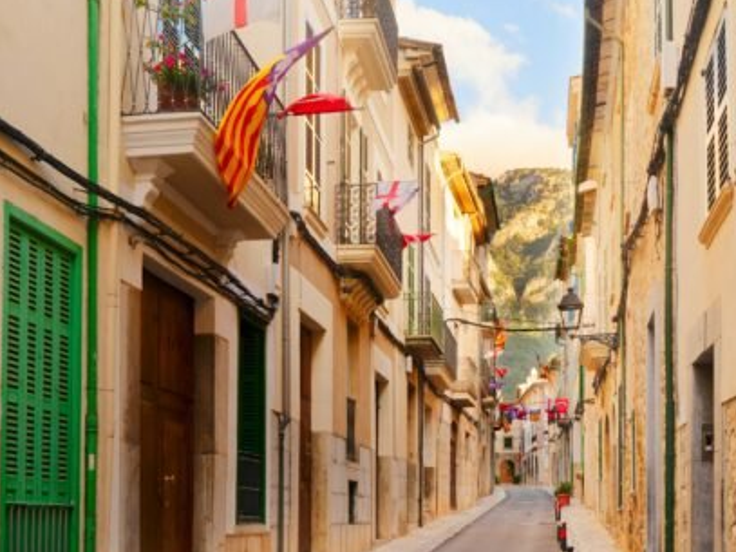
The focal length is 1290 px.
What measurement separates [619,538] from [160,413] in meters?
10.8

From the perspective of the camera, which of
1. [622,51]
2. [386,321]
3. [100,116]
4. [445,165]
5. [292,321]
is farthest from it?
[445,165]

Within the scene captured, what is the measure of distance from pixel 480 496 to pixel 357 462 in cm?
3562

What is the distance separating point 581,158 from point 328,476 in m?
13.3

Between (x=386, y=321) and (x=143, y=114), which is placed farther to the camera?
(x=386, y=321)

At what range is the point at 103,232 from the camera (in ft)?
31.5

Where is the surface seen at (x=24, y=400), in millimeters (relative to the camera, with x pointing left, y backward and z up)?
(2200, -8342, -802)

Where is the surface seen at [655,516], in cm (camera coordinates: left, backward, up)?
(-284, -1254, -238)

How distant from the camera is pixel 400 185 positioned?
19677 mm

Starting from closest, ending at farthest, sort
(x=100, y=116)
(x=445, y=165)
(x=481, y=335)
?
(x=100, y=116) → (x=445, y=165) → (x=481, y=335)

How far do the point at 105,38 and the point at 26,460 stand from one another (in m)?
3.30

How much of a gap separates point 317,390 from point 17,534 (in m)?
10.2

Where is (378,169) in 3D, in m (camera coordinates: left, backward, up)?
(-0.20, -23.56, 1.94)

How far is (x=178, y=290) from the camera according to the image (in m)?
12.3

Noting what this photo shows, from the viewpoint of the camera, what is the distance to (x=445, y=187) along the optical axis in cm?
4041

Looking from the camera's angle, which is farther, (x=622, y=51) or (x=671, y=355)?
(x=622, y=51)

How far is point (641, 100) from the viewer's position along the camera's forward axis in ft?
48.1

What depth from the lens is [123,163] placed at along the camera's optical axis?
33.1ft

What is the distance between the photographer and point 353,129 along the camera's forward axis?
68.3ft

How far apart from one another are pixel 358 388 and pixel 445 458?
17607 mm

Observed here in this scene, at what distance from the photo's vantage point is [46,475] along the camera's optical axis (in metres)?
8.65

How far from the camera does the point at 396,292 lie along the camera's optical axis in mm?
22316
